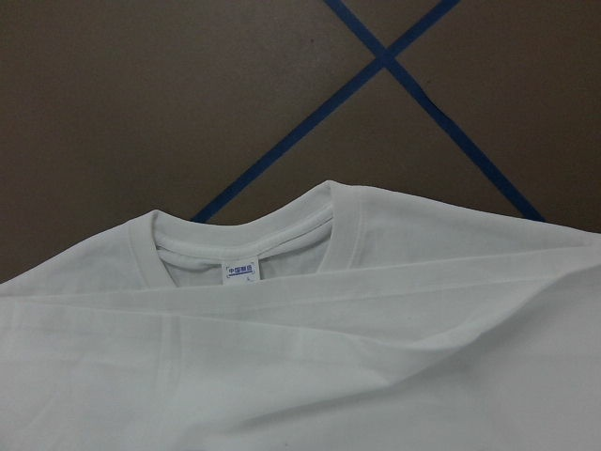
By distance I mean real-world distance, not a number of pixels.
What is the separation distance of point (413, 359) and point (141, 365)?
0.701 ft

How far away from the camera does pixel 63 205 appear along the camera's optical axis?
0.38 m

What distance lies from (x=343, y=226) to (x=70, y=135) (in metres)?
0.25

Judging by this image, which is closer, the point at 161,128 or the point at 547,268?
the point at 547,268

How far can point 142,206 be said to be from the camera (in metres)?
0.36

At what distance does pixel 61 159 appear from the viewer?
1.252 ft

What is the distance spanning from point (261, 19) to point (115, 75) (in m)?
0.14

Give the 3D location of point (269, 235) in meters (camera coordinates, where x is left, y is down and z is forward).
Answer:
(0.026, 0.009, 0.340)

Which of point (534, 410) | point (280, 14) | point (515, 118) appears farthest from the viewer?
point (280, 14)

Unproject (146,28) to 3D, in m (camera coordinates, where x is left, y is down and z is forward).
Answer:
(0.136, -0.171, 0.379)

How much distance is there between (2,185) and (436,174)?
1.236ft

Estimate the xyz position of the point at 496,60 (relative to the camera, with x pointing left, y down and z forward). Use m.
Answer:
(-0.148, -0.124, 0.330)

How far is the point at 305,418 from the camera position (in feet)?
1.08

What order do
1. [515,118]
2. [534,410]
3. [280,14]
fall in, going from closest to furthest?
[534,410], [515,118], [280,14]

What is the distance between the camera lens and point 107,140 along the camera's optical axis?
37.5 centimetres

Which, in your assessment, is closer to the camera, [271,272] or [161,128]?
[271,272]

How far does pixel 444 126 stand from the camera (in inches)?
13.08

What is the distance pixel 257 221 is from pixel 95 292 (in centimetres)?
15.1

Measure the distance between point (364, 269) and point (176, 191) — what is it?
167mm

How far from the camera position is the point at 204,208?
0.36 metres

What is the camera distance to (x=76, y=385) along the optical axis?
1.178 ft

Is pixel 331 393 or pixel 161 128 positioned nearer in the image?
pixel 331 393

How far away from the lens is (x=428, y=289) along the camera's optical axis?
0.32 meters
